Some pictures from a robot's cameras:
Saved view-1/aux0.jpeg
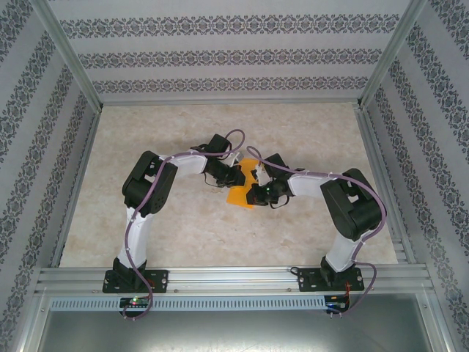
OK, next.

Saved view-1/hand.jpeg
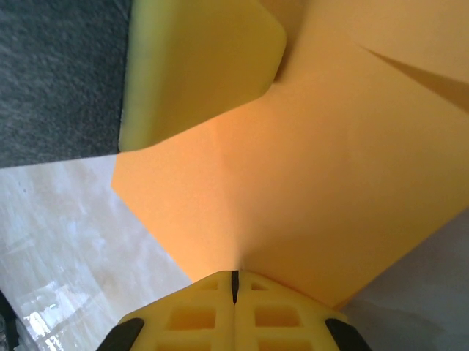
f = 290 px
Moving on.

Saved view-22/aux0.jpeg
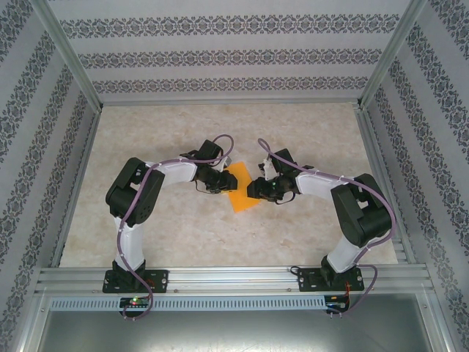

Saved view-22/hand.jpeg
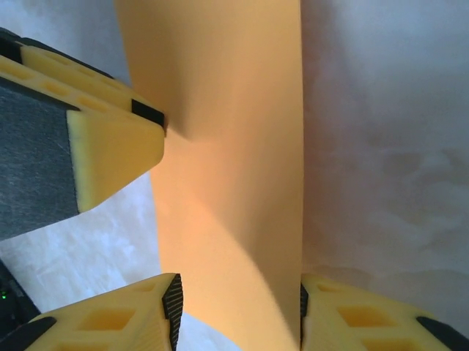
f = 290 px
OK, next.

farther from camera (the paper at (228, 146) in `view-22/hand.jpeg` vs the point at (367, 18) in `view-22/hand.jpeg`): The paper at (228, 146) in `view-22/hand.jpeg`
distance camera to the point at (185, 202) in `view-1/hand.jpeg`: 4.1 in
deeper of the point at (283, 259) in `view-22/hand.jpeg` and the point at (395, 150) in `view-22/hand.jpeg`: The point at (283, 259) in `view-22/hand.jpeg`
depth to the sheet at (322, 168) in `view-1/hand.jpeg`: 2.8 in
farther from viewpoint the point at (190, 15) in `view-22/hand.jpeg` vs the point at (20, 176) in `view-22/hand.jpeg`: The point at (190, 15) in `view-22/hand.jpeg`
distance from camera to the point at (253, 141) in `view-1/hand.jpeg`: 3.2 in
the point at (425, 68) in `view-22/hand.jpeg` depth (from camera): 2.9 in
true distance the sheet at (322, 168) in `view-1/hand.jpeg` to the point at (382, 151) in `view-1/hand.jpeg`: 0.5 in
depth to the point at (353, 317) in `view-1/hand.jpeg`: 2.9 in
